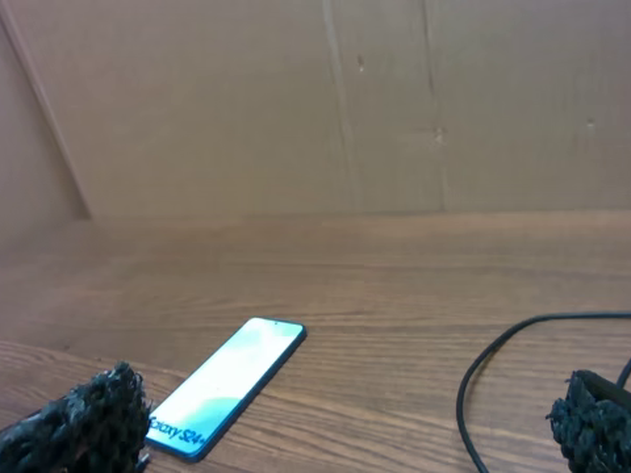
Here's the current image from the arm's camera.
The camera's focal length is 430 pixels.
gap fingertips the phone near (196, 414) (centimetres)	31
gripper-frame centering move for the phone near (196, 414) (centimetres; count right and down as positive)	[-14, 21]
